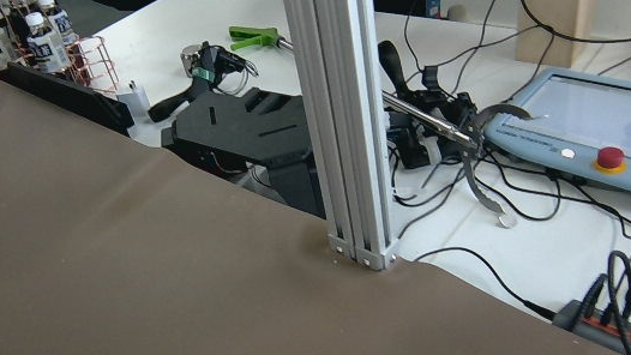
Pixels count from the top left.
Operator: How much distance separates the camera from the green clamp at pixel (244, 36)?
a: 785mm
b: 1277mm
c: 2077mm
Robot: b
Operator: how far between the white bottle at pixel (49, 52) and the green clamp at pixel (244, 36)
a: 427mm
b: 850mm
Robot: a
